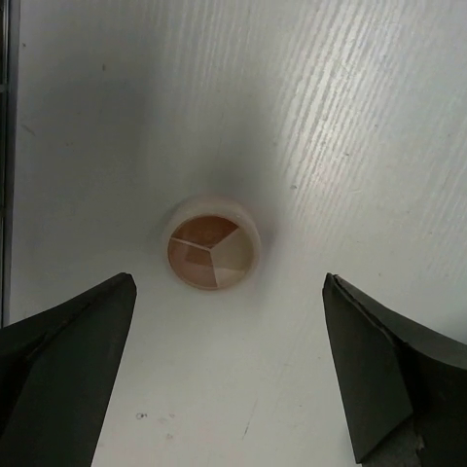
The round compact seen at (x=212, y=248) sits 0.040 metres from the gripper's fingertips.
